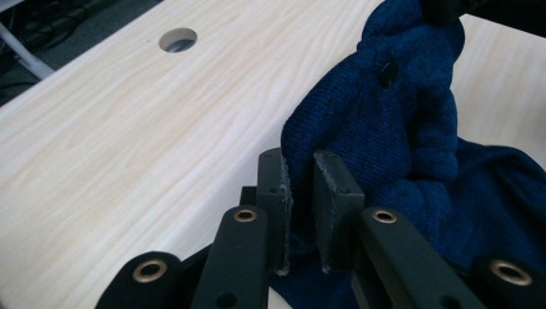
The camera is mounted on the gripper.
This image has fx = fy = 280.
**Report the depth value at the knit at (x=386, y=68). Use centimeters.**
12.6 cm.

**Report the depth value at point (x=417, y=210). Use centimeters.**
11.9 cm.

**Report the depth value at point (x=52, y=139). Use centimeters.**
29.0 cm.

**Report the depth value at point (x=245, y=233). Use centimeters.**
6.3 cm.

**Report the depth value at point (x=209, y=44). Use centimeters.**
35.5 cm.

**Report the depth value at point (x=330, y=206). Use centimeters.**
7.5 cm.

